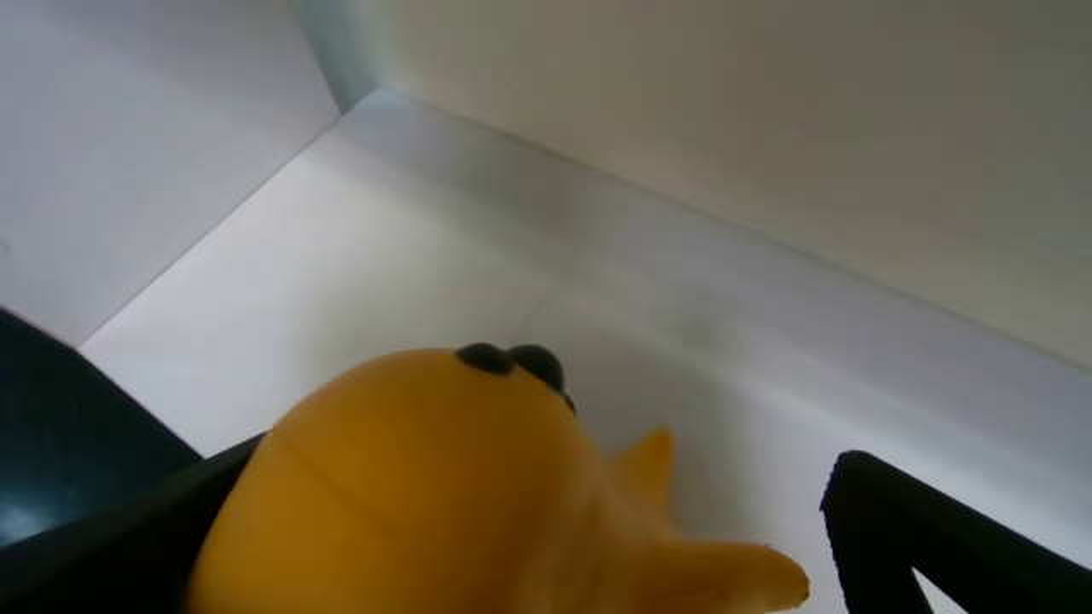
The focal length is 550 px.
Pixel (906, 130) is 2.8 in above the shelf.
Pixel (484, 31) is 2.2 in above the shelf.
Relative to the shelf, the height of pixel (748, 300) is 0.0 in.
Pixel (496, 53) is 1.9 in above the shelf.
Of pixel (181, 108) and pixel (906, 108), pixel (181, 108) is lower.
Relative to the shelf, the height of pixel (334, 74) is 0.9 in.
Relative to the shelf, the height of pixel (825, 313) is 0.0 in.
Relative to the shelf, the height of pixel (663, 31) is 3.2 in.
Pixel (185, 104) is 2.2 in above the shelf.
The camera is 7.7 in above the shelf.
